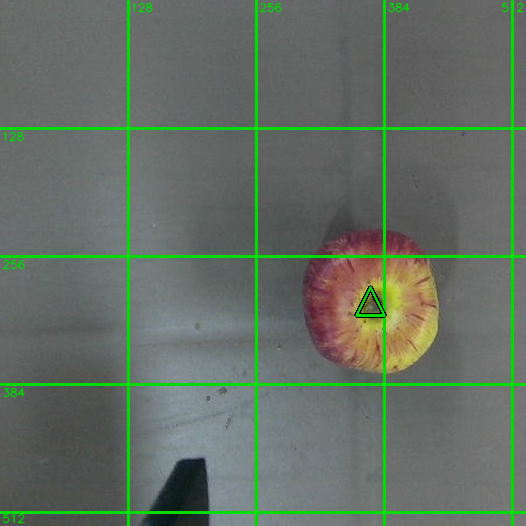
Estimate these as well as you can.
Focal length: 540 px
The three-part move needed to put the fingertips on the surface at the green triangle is 0 inches to the right, 2 inches up and 3 inches forward.
